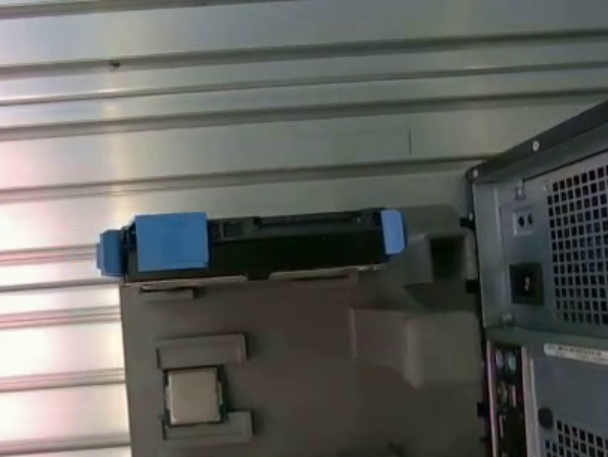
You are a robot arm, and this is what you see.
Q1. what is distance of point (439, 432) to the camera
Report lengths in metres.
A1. 0.377 m

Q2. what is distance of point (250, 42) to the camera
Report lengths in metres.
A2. 0.394 m

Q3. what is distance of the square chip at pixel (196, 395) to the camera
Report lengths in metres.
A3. 0.347 m

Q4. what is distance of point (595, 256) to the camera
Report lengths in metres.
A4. 0.298 m

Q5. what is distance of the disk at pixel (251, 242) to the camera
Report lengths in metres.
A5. 0.223 m

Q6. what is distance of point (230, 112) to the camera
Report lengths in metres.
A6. 0.388 m

